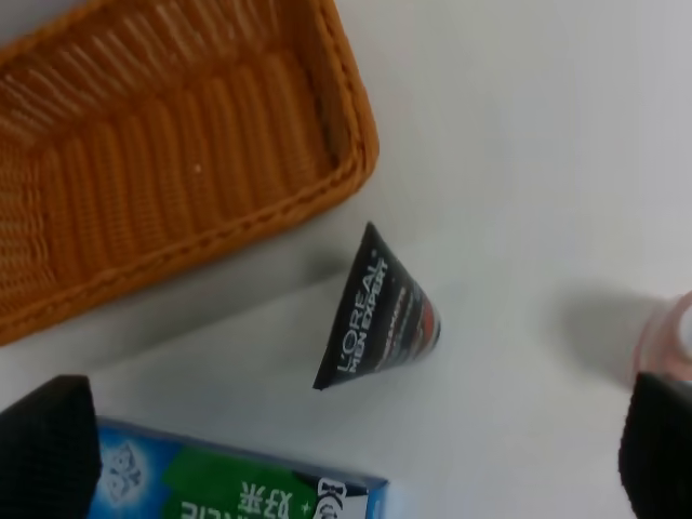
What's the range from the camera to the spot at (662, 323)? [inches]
11.7 in

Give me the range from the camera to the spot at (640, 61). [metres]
0.391 m

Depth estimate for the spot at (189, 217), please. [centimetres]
44.2 cm

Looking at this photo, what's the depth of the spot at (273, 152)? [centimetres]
43.6 cm

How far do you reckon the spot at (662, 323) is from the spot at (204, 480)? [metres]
0.255 m

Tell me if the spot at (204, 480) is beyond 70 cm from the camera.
No

